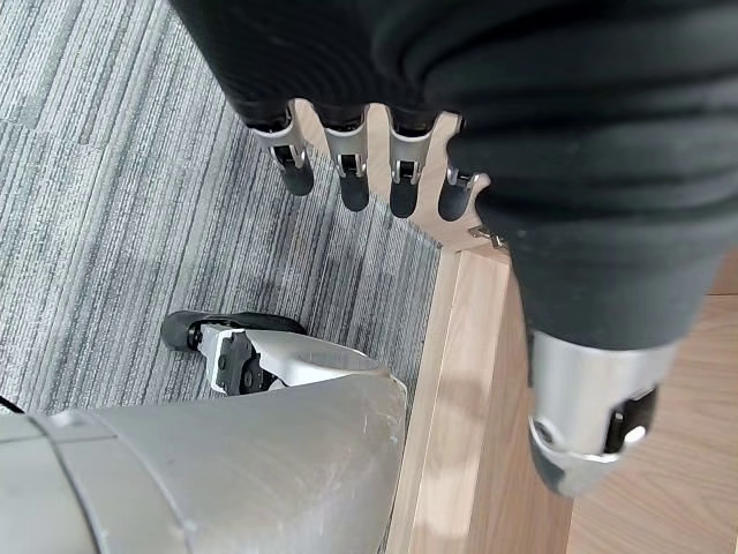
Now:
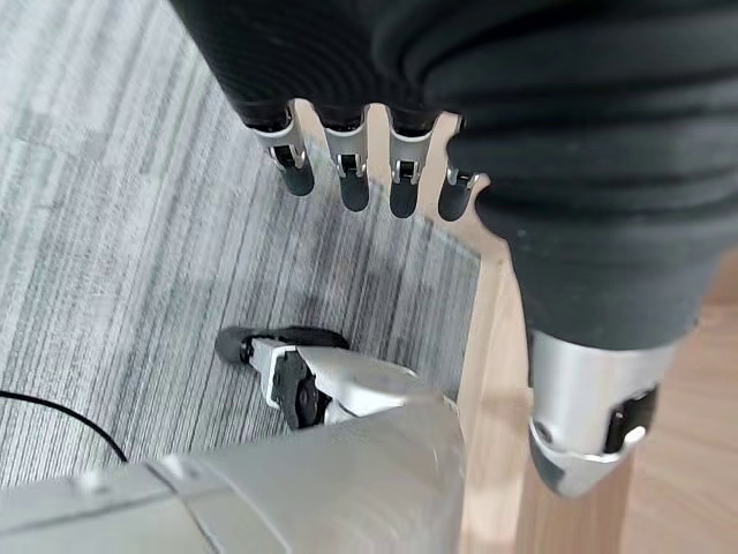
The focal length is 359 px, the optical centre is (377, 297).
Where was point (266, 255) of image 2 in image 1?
[219, 237]
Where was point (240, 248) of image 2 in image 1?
[190, 228]
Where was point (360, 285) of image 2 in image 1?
[319, 271]
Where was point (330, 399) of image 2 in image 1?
[274, 379]
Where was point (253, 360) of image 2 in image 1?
[201, 346]
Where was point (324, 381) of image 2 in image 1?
[268, 359]
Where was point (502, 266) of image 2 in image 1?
[461, 255]
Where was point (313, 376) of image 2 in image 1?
[257, 356]
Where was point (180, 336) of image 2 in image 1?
[122, 320]
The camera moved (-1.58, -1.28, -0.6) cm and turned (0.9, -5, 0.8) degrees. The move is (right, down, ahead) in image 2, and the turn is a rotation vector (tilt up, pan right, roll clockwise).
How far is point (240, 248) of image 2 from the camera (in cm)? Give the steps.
Same point in image 1: (190, 228)
Lens distortion: small
With the camera's turn undone = (190, 228) rotated by (-0.9, 5, -0.8) degrees = (228, 239)
Parallax in x = 228 − 240 = -12 px
Pixels from centre = 228 − 377 = -149 px
Depth = (focal length × move right − pixels from centre × move ahead) / parallax = (359 × (-1.58) − (-149) × (-0.6)) / (-12) = (-567.22 − 89.4) / (-12) = -656.62 / (-12) = 54.7 cm
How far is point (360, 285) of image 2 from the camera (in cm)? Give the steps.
Same point in image 1: (319, 271)
Lens distortion: small
With the camera's turn undone = (319, 271) rotated by (-0.9, 5, -0.8) degrees = (351, 277)
Parallax in x = 351 − 360 = -9 px, too small to triangulate
Depth ≈ 61.6 cm
